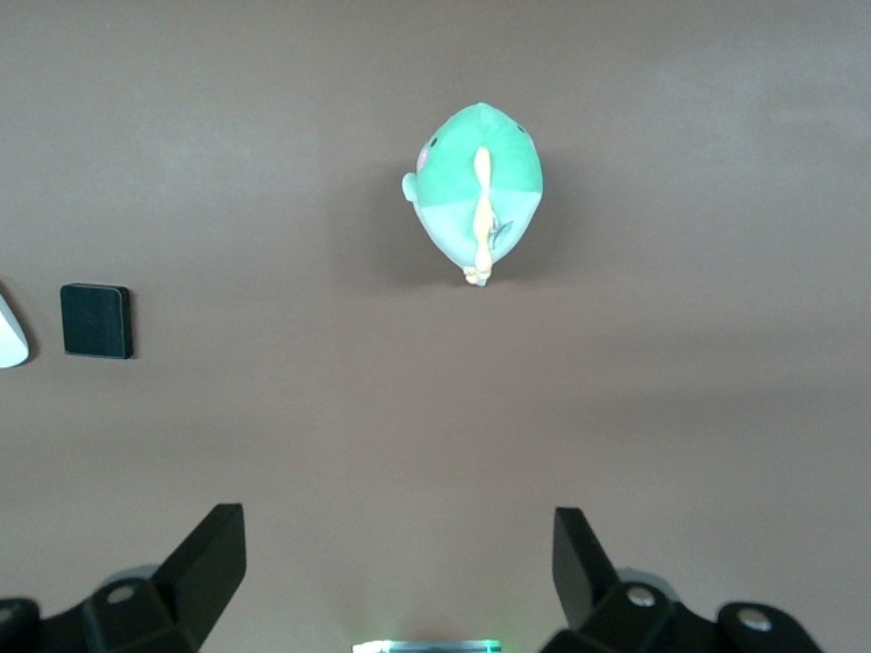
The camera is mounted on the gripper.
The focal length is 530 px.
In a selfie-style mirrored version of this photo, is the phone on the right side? Yes
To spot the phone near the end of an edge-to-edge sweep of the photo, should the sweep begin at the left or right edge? Right
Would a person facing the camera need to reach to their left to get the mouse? No
